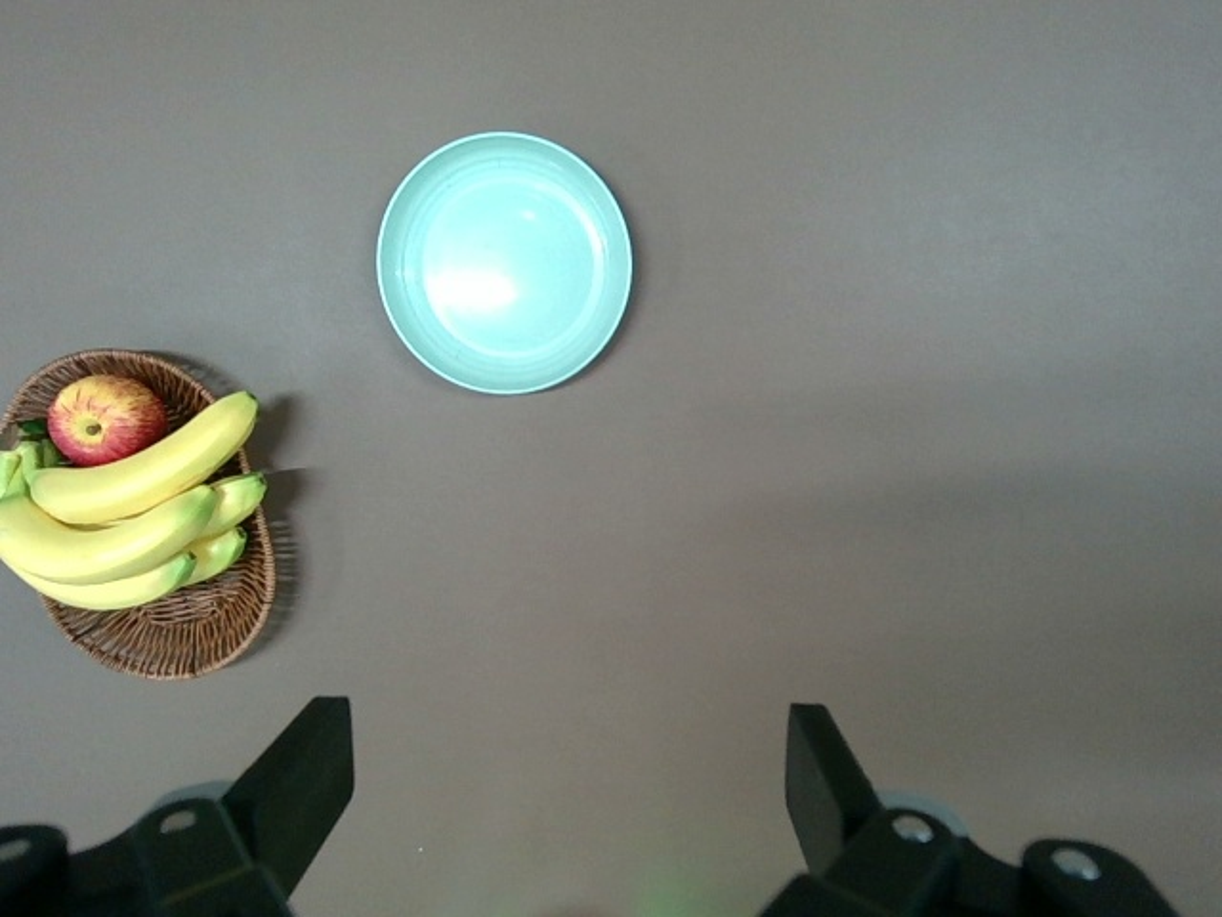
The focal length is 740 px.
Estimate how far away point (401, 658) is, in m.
0.658
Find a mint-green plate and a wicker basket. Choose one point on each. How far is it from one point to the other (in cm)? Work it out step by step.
Mint-green plate: pixel (506, 260), depth ≈ 59.2 cm
Wicker basket: pixel (174, 631), depth ≈ 64.1 cm
Difference in the image plane ≈ 42.9 cm
Depth difference = 64.1 - 59.2 = 4.9 cm
Straight-line distance = √(difference in the image plane² + depth difference²) = √(42.9² + 4.9²) = 43.2 cm
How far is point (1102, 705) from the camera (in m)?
0.664
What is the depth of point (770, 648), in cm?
65.5
